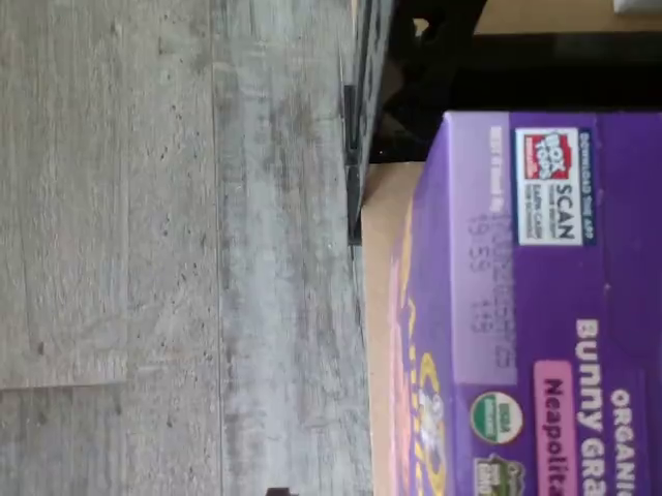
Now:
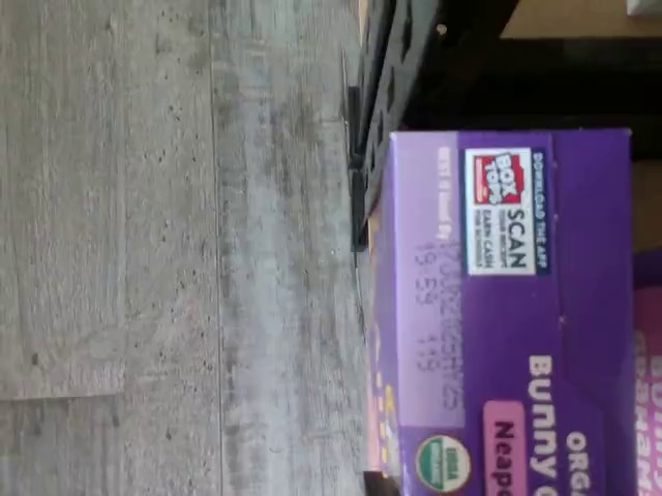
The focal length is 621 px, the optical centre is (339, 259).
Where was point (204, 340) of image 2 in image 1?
[204, 331]
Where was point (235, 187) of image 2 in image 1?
[235, 183]
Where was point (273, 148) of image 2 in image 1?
[272, 145]
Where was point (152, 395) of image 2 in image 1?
[154, 384]
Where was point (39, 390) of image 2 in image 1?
[45, 378]
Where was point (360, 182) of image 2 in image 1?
[355, 176]
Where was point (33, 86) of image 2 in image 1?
[41, 86]
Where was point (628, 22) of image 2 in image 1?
[615, 18]
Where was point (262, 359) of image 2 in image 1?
[260, 349]
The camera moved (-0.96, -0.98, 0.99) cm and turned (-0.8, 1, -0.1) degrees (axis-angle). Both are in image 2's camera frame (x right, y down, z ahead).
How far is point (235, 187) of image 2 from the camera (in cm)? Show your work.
Match in image 1: (235, 183)
Lens distortion: small
Without the rotation = (235, 183) rotated by (0.8, -1, 0.1) degrees = (224, 174)
Disparity in y = 174 - 187 = -13 px
Pixels from centre = 174 - 259 = -85 px
Depth = (focal length × move down - pixels from centre × move ahead) / disparity = (621 × (-0.98) - (-85) × 0.99) / (-13) = (-608.58 - (-84.15)) / (-13) = -524.43 / (-13) = 40.3 cm
